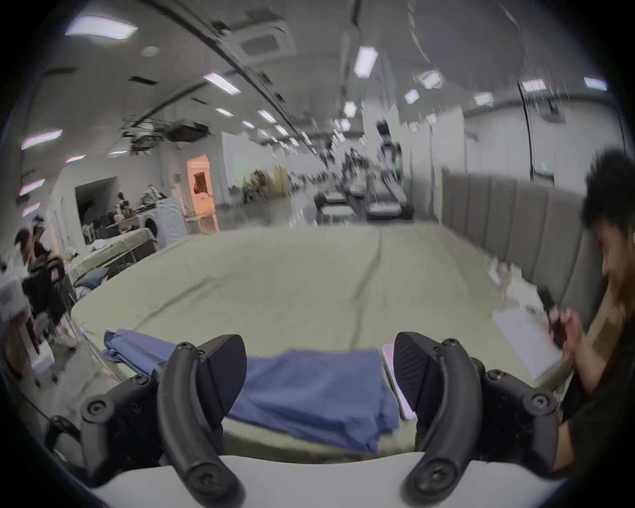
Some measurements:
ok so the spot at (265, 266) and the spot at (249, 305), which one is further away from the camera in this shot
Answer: the spot at (265, 266)
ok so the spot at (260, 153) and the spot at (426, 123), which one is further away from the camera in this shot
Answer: the spot at (260, 153)
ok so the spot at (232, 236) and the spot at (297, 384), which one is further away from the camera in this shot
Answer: the spot at (232, 236)
